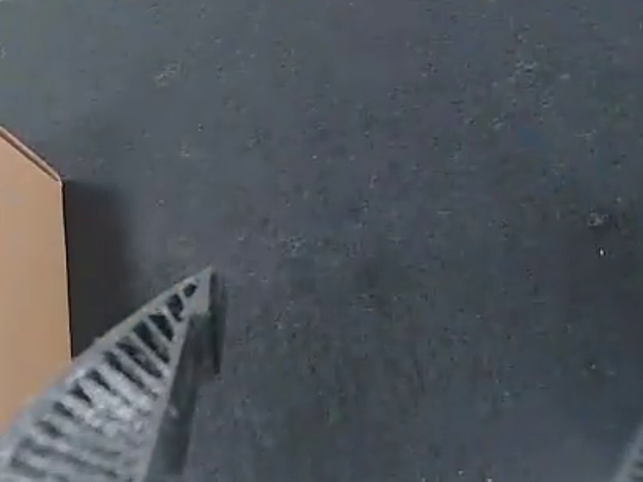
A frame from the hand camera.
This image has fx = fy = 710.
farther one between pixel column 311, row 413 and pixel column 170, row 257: pixel column 170, row 257
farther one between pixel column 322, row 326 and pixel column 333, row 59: pixel column 333, row 59
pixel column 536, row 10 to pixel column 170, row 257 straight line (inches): 6.7
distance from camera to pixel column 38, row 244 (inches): 10.7
